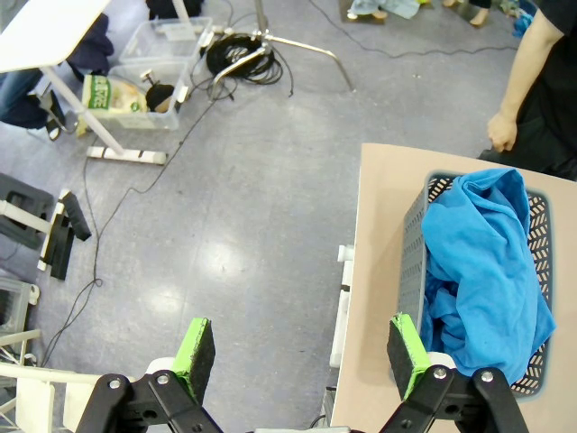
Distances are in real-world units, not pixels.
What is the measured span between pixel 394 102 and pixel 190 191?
1119mm

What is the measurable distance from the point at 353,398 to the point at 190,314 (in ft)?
3.408

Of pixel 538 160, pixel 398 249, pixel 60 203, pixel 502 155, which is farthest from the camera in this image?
pixel 60 203

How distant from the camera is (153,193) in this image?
58.74 inches

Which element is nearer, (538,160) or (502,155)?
(538,160)

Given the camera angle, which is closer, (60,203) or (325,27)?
(60,203)

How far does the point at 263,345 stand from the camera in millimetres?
1277

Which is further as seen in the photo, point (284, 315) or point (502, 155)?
point (284, 315)

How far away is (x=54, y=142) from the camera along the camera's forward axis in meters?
1.660

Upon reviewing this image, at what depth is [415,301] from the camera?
14.44 inches

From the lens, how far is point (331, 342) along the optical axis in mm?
1268

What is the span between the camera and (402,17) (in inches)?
70.28

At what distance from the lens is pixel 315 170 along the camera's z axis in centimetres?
147.7

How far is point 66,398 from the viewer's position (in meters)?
1.056

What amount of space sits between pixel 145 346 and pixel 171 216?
2.015 feet

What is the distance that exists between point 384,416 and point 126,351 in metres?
1.280

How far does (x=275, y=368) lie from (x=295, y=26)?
1866 mm

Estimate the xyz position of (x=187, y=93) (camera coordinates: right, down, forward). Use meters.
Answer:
(-0.546, -0.675, 1.610)

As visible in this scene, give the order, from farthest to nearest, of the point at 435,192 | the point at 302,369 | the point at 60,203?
the point at 60,203 > the point at 302,369 > the point at 435,192

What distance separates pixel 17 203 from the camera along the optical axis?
142.5 cm

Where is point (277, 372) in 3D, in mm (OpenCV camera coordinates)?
(-49, 624, 1244)

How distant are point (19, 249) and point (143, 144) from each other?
1.024 m

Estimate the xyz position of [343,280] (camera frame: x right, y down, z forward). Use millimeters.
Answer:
(217, 239, 1270)
